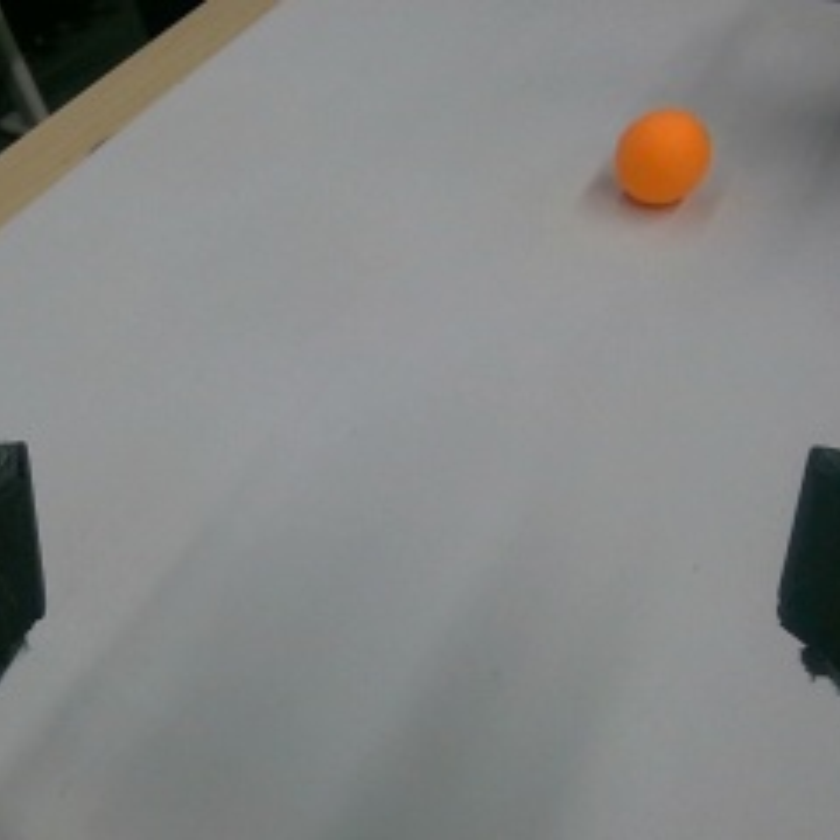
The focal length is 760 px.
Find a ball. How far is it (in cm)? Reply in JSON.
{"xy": [659, 159], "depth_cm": 32.6}
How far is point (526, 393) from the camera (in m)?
0.30
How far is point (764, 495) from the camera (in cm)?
25.8
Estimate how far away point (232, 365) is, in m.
0.33
